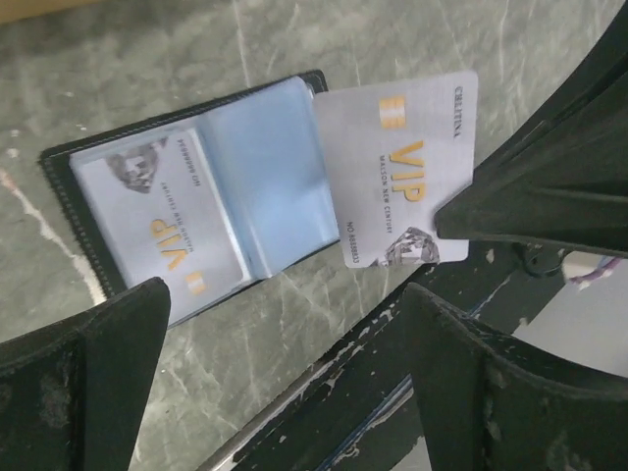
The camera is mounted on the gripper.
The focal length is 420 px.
The 3D distance between the point at (163, 219) and the point at (321, 68) comes to 13 centimeters.
The depth of the point at (191, 199) is 22 centimeters.
From the lens, the point at (117, 81) is about 20 centimeters away.
The point at (321, 68) lies at roughly 26 centimeters from the camera.
